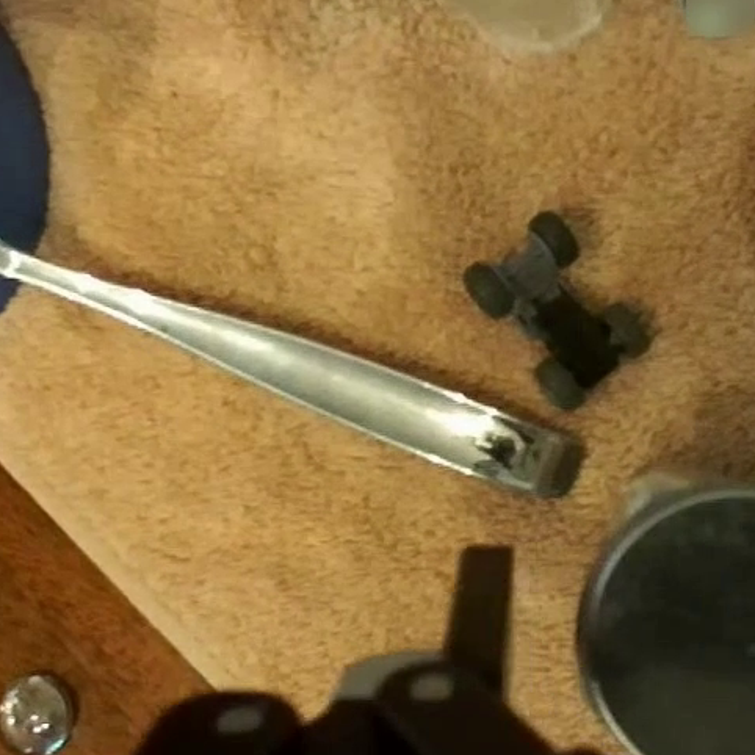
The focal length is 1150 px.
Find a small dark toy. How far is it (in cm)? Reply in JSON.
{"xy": [519, 288], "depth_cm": 26.0}
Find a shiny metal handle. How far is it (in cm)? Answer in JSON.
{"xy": [393, 406], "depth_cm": 26.8}
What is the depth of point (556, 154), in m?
0.267
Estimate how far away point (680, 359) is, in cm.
26.4
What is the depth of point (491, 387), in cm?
27.1
